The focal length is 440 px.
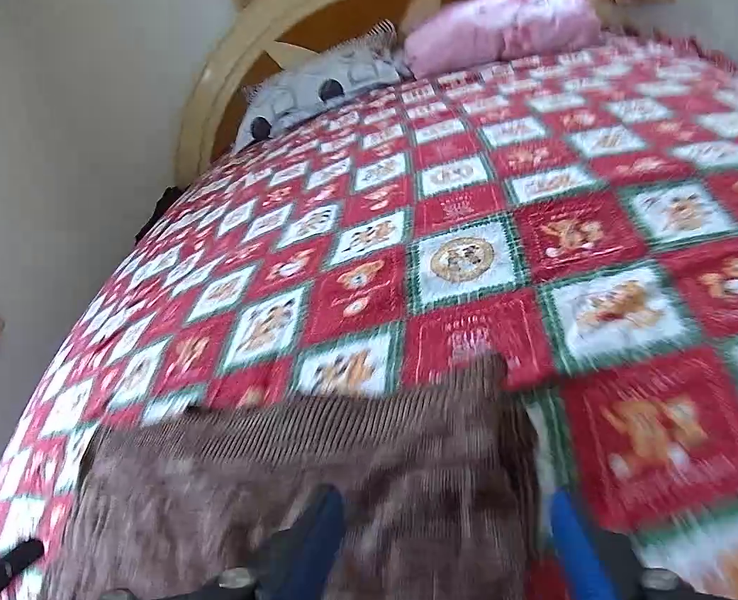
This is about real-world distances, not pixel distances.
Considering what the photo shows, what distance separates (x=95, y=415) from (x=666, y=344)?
1.909 feet

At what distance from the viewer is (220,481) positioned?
249 mm

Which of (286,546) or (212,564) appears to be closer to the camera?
(286,546)

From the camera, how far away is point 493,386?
7.91 inches

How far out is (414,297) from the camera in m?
0.336

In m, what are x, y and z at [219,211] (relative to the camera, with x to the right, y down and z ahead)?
(-0.313, -0.190, 0.864)

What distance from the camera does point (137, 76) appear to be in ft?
5.112

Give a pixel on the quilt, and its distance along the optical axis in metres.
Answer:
(725, 316), 0.198 metres

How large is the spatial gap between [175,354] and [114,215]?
1788mm

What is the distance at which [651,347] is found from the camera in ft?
0.678

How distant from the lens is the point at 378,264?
387 millimetres

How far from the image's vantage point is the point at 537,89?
702 mm

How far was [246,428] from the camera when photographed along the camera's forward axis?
0.916ft

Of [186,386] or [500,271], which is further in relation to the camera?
[186,386]

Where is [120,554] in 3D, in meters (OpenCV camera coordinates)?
(-0.194, 0.171, 0.245)

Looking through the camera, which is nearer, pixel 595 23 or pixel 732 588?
pixel 732 588

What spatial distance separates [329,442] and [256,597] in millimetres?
171

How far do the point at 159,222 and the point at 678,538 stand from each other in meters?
1.373
